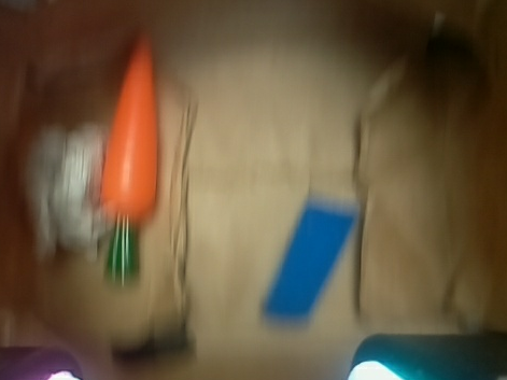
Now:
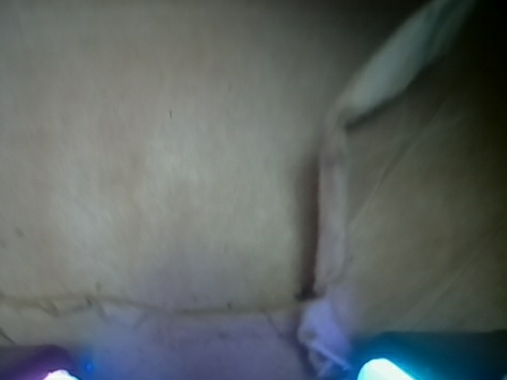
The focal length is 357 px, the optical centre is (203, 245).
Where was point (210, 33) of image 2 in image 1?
[323, 80]
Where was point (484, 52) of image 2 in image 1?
[426, 79]
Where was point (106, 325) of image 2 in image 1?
[291, 179]
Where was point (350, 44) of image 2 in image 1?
[373, 81]
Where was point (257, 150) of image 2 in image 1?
[340, 120]
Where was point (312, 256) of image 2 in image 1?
[359, 156]
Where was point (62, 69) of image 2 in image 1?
[273, 95]
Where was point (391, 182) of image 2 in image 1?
[387, 129]
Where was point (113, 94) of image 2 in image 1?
[291, 103]
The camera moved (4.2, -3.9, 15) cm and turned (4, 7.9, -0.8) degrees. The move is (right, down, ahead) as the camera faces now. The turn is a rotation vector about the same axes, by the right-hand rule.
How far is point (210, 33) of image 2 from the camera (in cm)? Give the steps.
In image 1: (323, 80)
Lens distortion: too large to triangulate
Depth by eye: about 7.1 cm
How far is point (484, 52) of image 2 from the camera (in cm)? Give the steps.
In image 1: (426, 79)
Lens distortion: too large to triangulate
Depth by eye: about 7.0 cm
